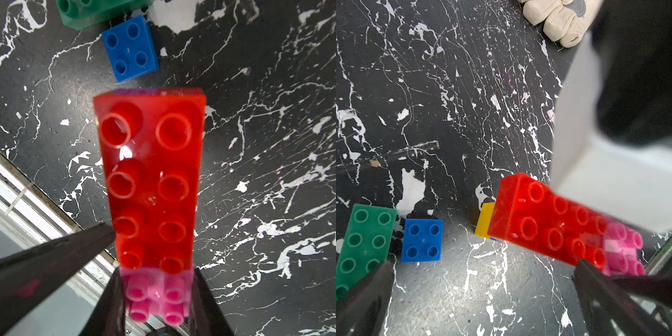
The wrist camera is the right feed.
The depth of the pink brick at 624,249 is 4.2 inches.
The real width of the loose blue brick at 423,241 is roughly 1.2 inches.
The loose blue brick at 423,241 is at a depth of 6.1 inches.
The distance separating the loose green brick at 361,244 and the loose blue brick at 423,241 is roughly 1.7 inches.
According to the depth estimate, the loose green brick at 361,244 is 5.5 inches from the camera.
